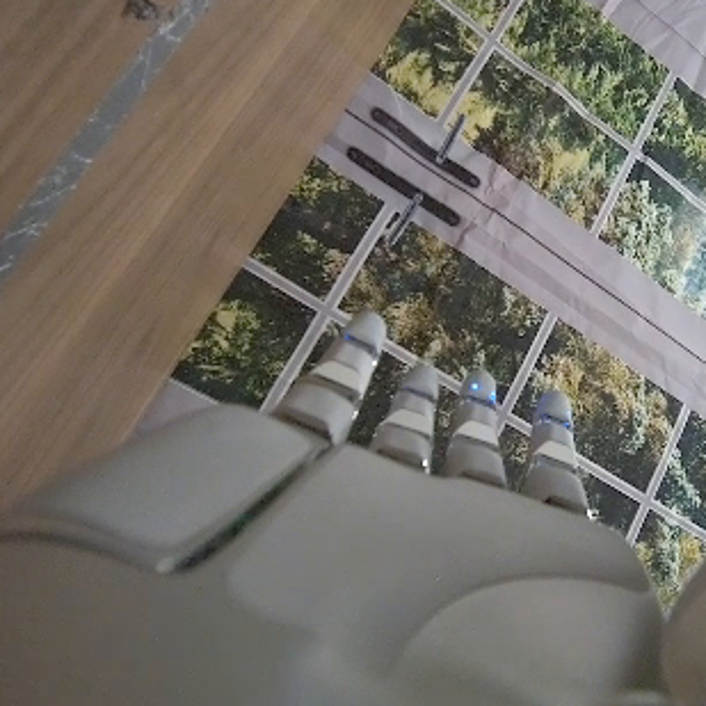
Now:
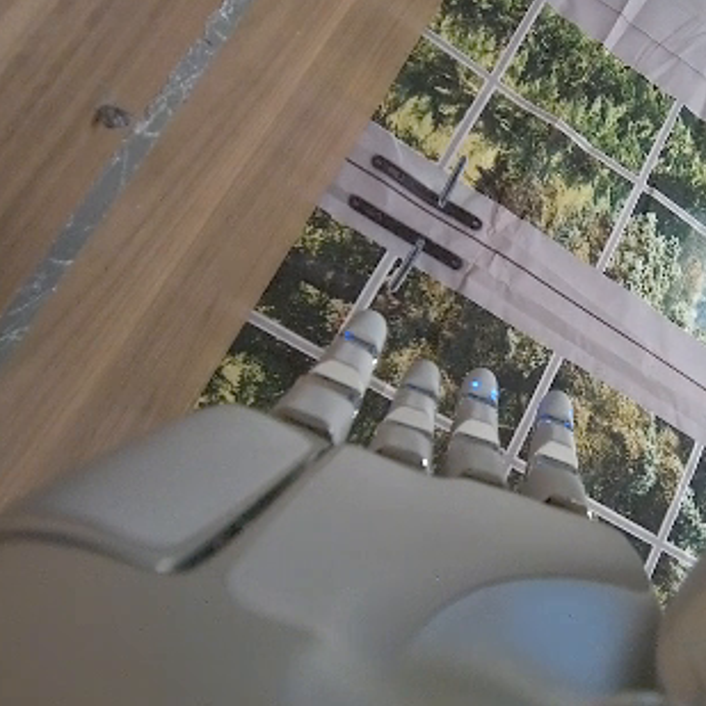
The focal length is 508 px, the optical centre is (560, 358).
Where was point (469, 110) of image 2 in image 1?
[468, 69]
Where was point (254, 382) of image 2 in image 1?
[249, 329]
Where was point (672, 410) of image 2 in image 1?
[662, 373]
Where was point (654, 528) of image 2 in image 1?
[642, 487]
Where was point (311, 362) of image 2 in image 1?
[309, 315]
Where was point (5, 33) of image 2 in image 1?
out of view
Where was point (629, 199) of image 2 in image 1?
[624, 166]
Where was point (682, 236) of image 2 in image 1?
[673, 205]
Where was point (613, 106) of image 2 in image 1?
[610, 73]
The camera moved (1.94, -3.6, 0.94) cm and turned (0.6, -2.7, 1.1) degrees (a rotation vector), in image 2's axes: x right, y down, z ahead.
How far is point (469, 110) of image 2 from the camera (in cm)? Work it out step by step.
Match in image 1: (468, 69)
Lens distortion: small, but non-square pixels can throw off triangulation
Estimated depth ≈ 54.9 cm
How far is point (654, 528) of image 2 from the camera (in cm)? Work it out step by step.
Match in image 1: (642, 487)
Lens distortion: small, but non-square pixels can throw off triangulation
Estimated depth ≈ 57.4 cm
